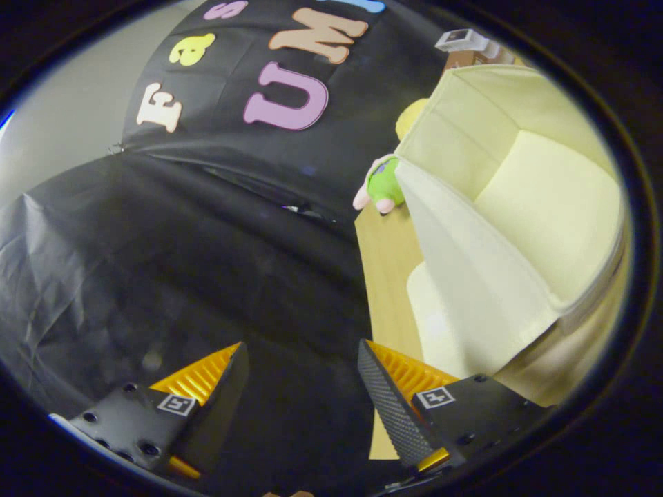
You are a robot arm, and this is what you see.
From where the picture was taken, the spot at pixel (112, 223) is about 45 centimeters away.
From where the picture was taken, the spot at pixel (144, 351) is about 30 centimeters away.
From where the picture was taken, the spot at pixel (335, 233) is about 94 centimeters away.
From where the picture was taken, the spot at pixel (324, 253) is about 83 centimeters away.
